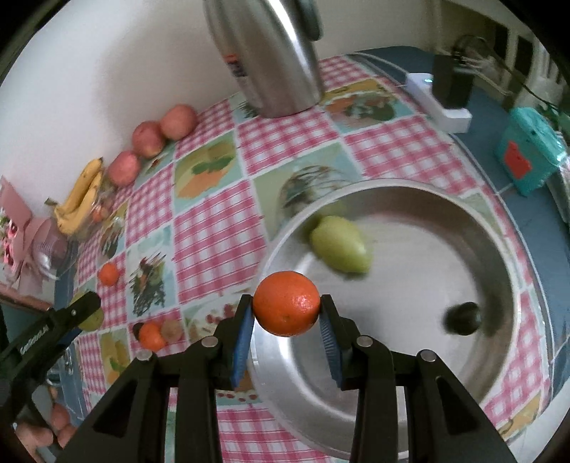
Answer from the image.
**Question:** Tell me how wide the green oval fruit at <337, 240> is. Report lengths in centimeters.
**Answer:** 3.7

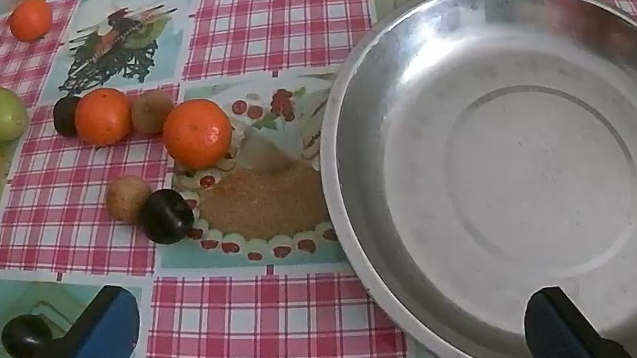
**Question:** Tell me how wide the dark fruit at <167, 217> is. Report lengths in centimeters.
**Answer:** 2.6

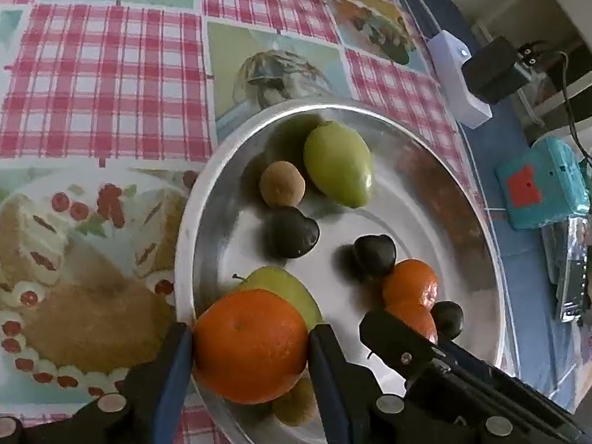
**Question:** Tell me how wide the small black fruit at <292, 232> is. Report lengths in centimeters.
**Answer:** 2.6

